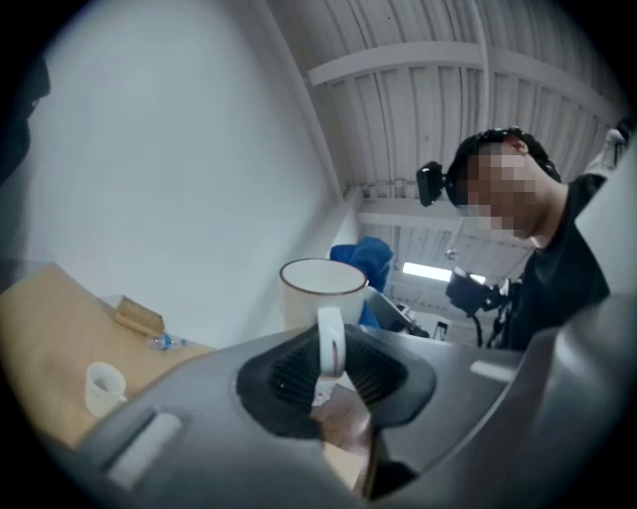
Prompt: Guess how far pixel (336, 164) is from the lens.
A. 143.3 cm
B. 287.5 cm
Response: A. 143.3 cm

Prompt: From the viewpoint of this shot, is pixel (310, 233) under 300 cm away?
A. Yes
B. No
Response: A. Yes

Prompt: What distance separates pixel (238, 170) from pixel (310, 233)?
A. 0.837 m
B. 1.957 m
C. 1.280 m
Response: A. 0.837 m

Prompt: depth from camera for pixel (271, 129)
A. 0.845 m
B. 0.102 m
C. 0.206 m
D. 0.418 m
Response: A. 0.845 m

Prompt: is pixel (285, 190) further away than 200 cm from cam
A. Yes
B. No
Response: B. No

